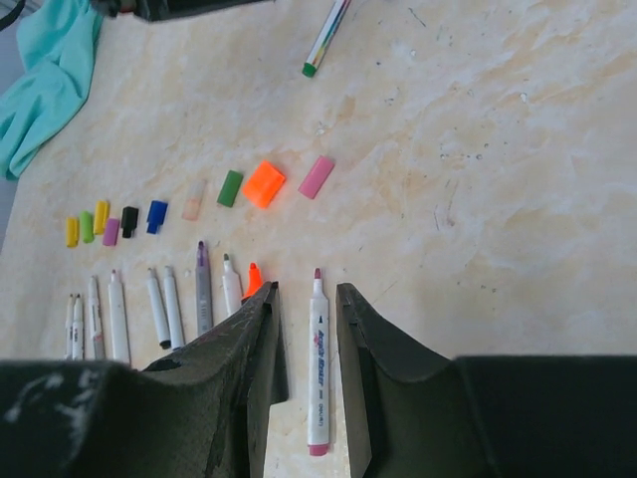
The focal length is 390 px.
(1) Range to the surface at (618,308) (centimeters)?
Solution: 17 cm.
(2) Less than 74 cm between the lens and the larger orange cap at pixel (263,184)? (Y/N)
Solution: Y.
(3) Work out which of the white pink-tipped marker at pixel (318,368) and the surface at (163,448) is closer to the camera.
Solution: The surface at (163,448).
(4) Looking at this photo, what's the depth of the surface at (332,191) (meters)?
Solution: 0.28 m.
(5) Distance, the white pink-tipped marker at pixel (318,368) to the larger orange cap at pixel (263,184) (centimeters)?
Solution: 14 cm.
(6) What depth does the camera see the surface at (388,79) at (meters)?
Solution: 0.27 m.
